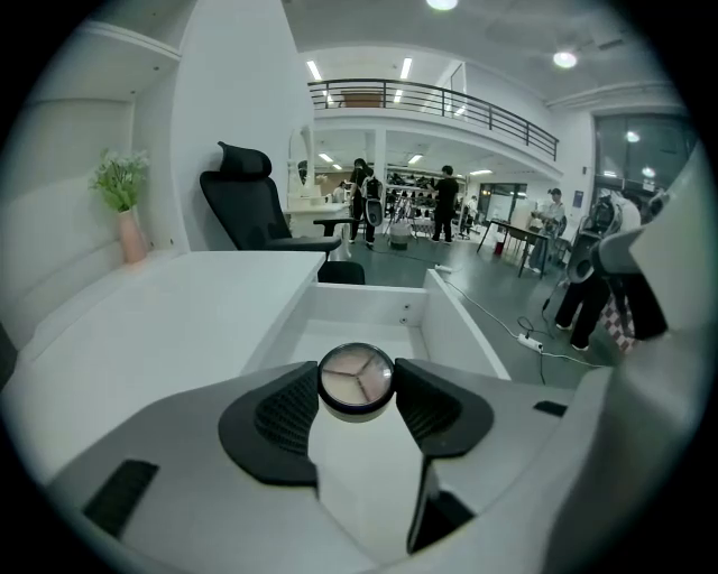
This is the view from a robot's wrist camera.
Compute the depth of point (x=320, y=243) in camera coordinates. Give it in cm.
45.0 centimetres

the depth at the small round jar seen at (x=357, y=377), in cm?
10.0 centimetres

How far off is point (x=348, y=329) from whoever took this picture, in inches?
12.2 inches

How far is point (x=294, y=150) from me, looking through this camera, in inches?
47.8 inches

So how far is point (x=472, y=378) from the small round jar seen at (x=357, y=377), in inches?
2.6 inches

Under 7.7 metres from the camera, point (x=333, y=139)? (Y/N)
Y

